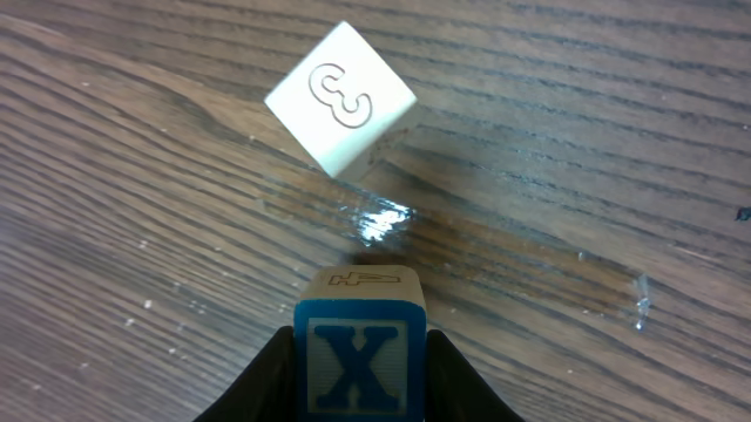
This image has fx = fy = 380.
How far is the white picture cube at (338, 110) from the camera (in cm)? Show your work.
Physical size ≈ 3.0 cm
Endpoints: (303, 144), (387, 66)
Apparent size = √((387 - 303)² + (144 - 66)²) = 115 px
Distance from the camera = focal length · physical size / apparent size = 380 · 3.0 / 115 = 9.9 cm
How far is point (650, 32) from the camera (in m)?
0.12
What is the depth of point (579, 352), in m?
0.12
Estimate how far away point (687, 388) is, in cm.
11.6
